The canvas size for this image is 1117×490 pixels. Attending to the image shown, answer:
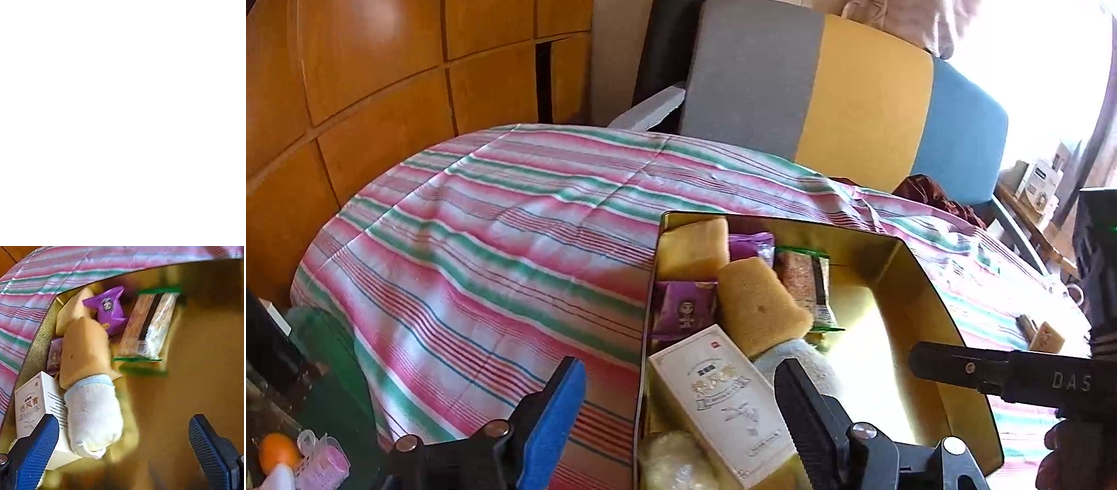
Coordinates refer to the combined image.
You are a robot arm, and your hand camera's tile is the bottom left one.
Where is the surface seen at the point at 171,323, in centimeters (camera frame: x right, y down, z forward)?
(6.1, -5.4, 25.0)

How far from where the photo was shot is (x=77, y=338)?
0.759 feet

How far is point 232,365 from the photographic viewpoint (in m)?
0.195

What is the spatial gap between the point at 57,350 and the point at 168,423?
170 mm

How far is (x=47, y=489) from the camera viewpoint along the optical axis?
217mm

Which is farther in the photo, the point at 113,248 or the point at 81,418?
the point at 113,248

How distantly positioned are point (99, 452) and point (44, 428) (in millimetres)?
101

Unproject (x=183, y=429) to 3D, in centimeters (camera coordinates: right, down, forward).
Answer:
(5.9, 5.9, 19.1)

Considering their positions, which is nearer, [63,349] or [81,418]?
[81,418]

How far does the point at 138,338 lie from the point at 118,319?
1.84 inches

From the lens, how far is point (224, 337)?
21.1 centimetres

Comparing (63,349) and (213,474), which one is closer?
(213,474)

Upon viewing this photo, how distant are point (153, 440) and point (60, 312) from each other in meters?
0.225

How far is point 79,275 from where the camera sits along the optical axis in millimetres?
402

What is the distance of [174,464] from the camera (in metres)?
0.179

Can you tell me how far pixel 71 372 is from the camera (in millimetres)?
219

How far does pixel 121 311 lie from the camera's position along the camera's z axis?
267 millimetres
